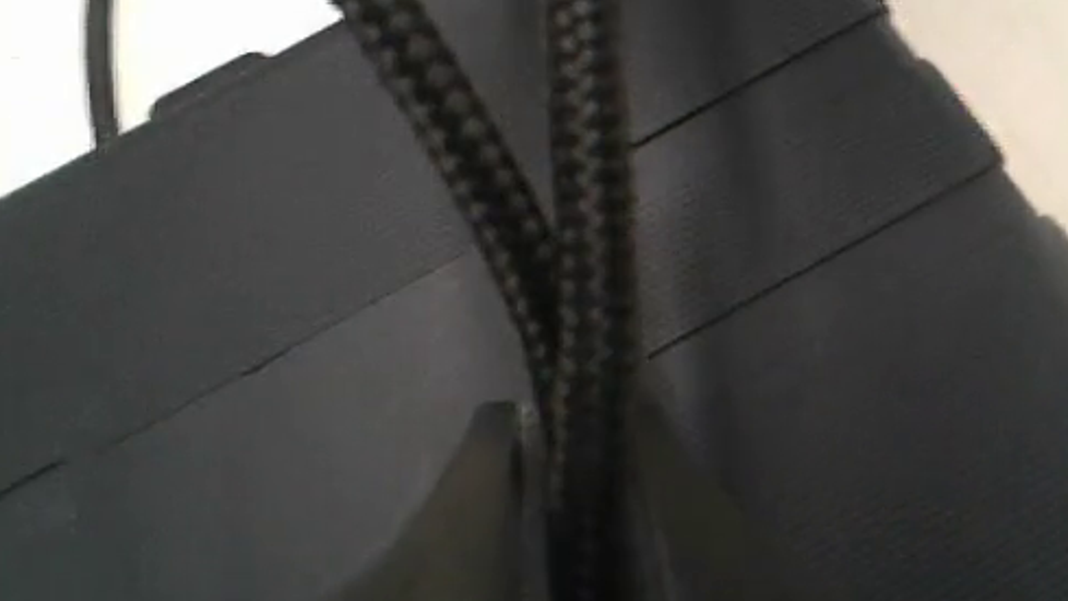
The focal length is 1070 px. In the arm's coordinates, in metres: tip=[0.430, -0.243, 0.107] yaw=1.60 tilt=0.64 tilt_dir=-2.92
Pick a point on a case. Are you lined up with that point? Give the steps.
Case: pixel (920, 427)
Spot straight below the gripper: (629, 534)
Gap right in the image ≈ 0.049 m
Gap up in the image ≈ 0.018 m
Image right, in the arm's axes = (cos(yaw), sin(yaw)) = (cos(1.60), sin(1.60)) = (-0.029, 1.000)
Image up, in the arm's axes = (-sin(yaw), cos(yaw)) = (-1.000, -0.029)
Move = gap right * image right + gap up * image up = 0.049 * (-0.029, 1.000) + 0.018 * (-1.000, -0.029) = (-0.019, 0.048) m
Goal = tip + move = (0.430, -0.243) + (-0.019, 0.048) = (0.411, -0.195) m
Distance to move = sqrt((-0.019)^2 + 0.048^2) = 0.052 m
Lined up (within 0.02 m)? 0.052 >= 0.02, so no
